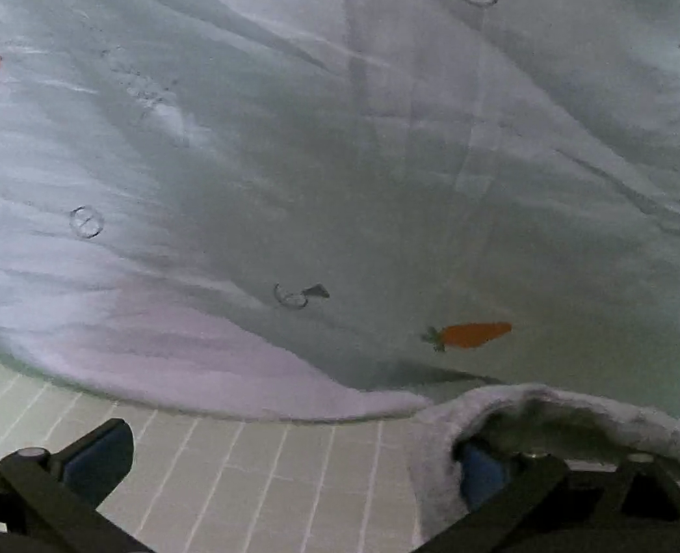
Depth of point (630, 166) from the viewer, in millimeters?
Its depth is about 259 mm.
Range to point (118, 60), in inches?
Estimated at 10.5 in.
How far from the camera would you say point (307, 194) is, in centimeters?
30.8 cm.
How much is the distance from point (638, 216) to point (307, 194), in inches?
Just about 8.7 in.
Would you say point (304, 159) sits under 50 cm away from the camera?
yes
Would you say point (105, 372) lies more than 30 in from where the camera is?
no
